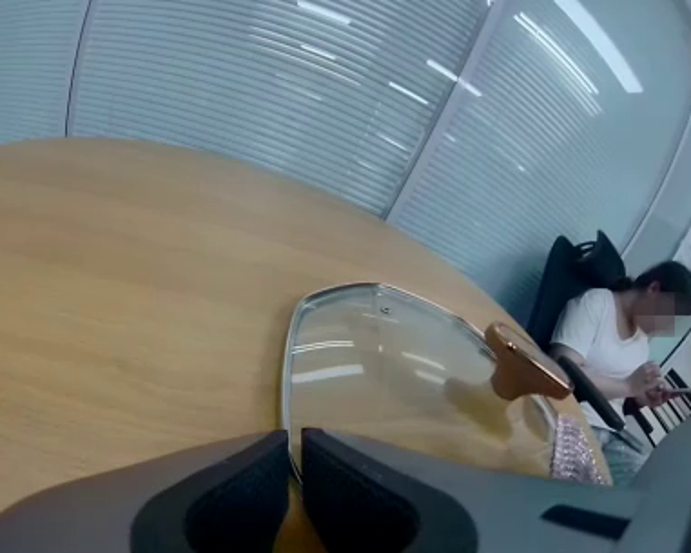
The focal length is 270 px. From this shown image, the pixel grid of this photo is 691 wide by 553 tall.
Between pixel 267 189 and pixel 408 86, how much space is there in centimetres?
48.8

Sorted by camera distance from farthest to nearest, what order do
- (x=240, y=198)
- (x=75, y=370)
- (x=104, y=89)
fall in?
(x=104, y=89) > (x=240, y=198) > (x=75, y=370)

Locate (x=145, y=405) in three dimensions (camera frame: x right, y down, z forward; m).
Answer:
(-0.084, 0.055, 0.089)

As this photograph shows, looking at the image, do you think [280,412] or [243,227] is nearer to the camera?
[280,412]

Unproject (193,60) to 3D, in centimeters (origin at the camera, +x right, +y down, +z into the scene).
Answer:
(-36.1, -57.7, 54.4)

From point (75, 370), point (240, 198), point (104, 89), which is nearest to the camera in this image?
point (75, 370)

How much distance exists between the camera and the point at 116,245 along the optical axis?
0.164 metres

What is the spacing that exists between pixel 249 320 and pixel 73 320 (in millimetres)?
106

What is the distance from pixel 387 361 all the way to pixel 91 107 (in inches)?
39.46

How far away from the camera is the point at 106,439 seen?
6.8 centimetres

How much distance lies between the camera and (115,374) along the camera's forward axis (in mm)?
91

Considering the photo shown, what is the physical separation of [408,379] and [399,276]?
0.709 ft

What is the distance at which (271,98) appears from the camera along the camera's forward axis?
0.629 meters

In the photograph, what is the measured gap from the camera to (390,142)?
0.720m

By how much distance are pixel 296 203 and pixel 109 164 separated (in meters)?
0.314

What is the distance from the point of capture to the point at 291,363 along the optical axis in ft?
0.496

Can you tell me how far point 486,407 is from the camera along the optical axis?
21.4 centimetres

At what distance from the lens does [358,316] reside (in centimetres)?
23.7

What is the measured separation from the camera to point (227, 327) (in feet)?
0.505

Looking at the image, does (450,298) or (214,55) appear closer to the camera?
(450,298)

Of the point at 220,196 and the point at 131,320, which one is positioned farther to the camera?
the point at 220,196

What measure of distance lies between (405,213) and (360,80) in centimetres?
38.0

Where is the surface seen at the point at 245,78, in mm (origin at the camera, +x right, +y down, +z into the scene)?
(-231, -516, 594)
